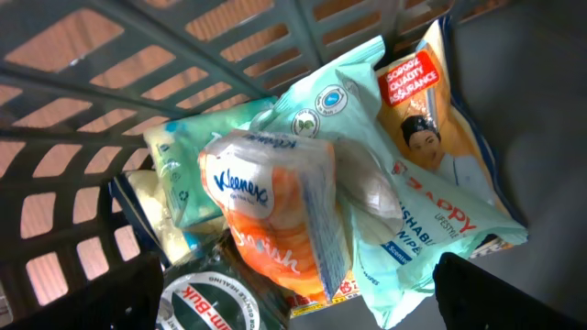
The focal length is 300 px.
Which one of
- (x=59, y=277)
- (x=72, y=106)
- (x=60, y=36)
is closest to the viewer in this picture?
(x=60, y=36)

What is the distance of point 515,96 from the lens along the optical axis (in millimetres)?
177

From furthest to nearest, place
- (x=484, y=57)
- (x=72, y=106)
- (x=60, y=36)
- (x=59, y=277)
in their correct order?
(x=484, y=57), (x=59, y=277), (x=72, y=106), (x=60, y=36)

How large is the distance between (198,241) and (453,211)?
0.136m

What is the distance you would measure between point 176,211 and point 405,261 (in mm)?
107

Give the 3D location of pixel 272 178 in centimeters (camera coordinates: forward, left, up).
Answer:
(10.2, 0.8, -0.4)

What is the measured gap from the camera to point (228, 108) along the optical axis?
0.158 meters

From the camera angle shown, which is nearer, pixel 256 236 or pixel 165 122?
pixel 256 236

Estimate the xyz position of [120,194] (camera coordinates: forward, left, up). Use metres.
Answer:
(0.170, 0.100, -0.017)

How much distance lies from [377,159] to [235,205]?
0.194 feet

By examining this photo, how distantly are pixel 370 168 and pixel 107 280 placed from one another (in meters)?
0.093

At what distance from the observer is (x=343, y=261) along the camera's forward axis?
0.131 m

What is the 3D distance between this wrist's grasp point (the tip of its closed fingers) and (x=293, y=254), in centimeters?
2.0

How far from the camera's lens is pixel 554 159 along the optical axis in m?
0.176

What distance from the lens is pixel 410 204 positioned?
117mm

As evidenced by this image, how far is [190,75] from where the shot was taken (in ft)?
0.370

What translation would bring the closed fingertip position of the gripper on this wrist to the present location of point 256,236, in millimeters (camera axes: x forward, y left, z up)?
(27, 15, 4)

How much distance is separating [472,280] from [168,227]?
6.09 inches

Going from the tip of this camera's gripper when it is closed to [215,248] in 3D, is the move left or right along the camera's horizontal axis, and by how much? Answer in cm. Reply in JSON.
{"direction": "left", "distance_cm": 4.0}

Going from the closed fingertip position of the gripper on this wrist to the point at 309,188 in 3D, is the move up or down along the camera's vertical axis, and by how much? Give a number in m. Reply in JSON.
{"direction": "up", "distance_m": 0.026}

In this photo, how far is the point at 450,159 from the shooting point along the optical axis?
14.3 cm

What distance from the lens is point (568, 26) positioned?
17.0 centimetres

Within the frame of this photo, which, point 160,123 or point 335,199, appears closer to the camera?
point 335,199

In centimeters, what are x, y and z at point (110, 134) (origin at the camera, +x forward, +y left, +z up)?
(13.6, 8.5, 1.4)

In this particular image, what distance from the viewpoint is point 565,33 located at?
170mm

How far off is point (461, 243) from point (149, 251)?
173mm

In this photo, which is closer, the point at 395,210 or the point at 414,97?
the point at 395,210
